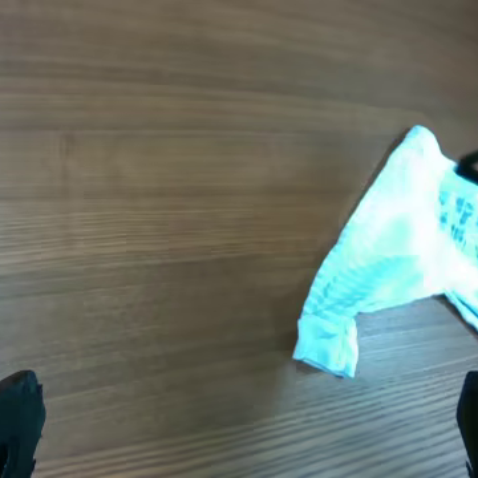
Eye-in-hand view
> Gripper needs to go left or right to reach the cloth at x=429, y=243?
right
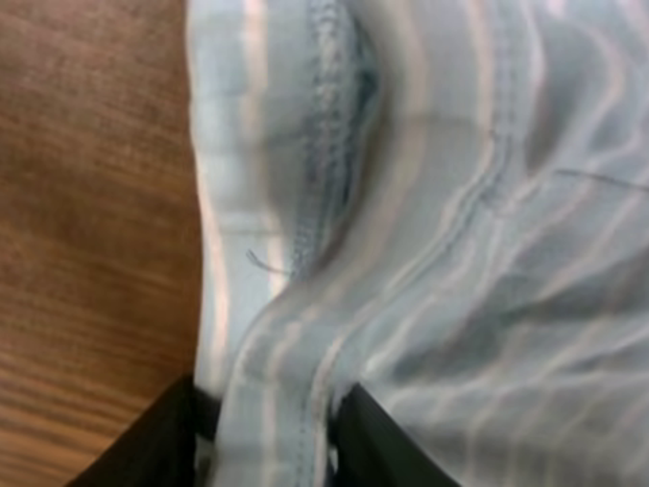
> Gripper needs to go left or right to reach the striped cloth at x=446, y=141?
right
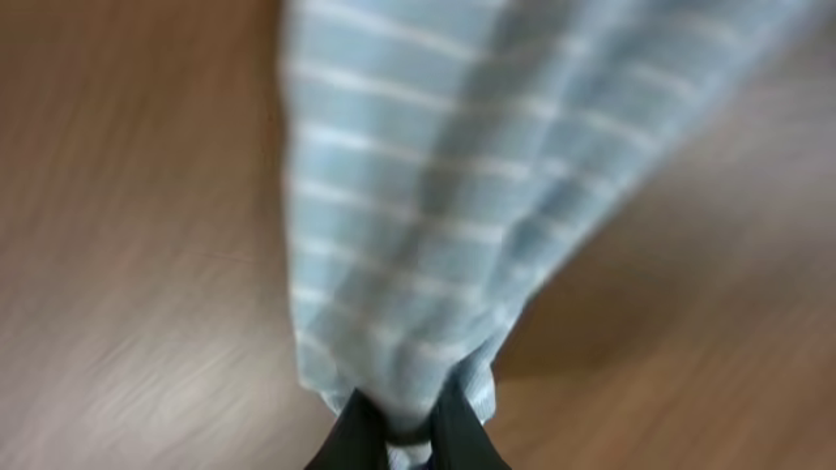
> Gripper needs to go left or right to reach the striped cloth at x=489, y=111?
right
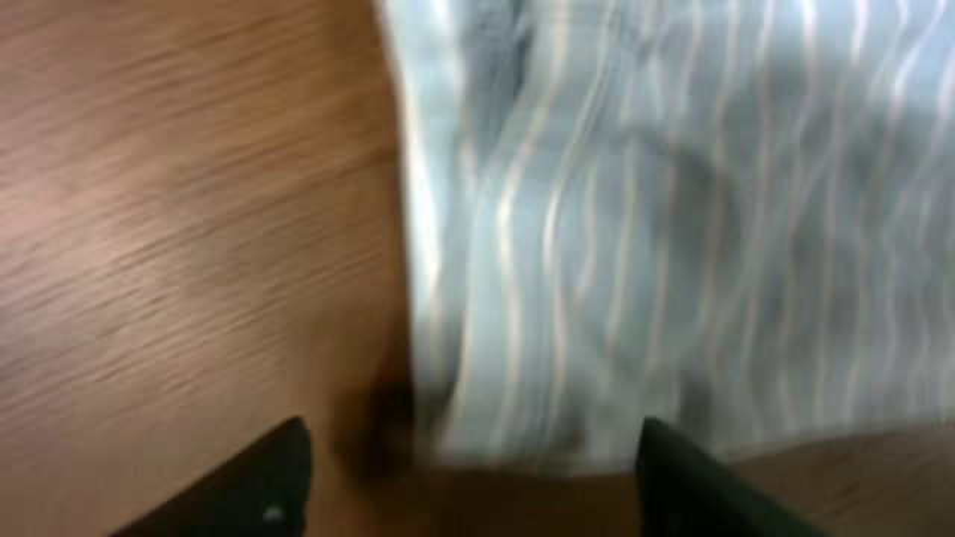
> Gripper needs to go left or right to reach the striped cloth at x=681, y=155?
right
